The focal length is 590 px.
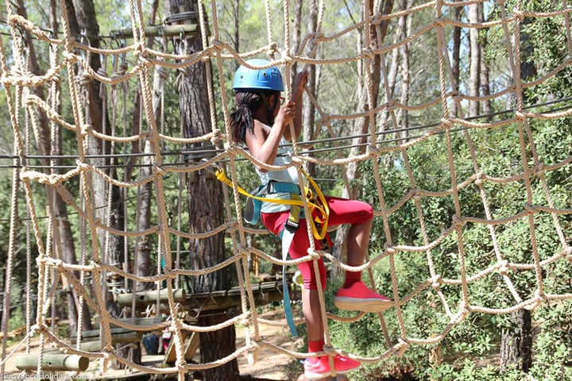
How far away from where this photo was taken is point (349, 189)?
271cm

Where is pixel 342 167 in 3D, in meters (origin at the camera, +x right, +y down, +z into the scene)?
(0.25, -0.10, 2.56)

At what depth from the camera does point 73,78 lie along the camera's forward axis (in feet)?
6.40

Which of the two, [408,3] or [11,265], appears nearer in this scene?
[11,265]

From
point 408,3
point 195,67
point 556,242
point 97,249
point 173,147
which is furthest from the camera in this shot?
point 408,3

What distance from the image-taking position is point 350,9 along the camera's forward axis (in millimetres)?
14766

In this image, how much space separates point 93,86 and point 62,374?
3.14 meters

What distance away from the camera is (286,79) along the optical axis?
84.0 inches

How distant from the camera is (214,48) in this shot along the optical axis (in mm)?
2094

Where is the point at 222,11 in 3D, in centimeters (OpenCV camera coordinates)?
(-152, -426, 1405)

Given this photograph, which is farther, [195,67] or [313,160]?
[195,67]

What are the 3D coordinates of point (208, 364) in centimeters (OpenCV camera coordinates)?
(-28, 63, 215)

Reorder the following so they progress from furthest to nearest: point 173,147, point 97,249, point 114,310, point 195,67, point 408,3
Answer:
point 408,3, point 173,147, point 114,310, point 195,67, point 97,249

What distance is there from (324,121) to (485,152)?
2073 millimetres

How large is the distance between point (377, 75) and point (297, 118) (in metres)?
4.24

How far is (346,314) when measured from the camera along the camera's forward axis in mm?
5203

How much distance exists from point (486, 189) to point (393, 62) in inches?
267

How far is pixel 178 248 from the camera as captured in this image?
434 cm

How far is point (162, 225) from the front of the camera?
214cm

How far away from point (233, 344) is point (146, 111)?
2.98m

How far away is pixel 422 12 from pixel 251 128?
42.8 ft

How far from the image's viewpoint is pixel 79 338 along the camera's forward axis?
8.86 ft

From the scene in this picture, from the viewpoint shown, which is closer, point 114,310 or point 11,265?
point 11,265
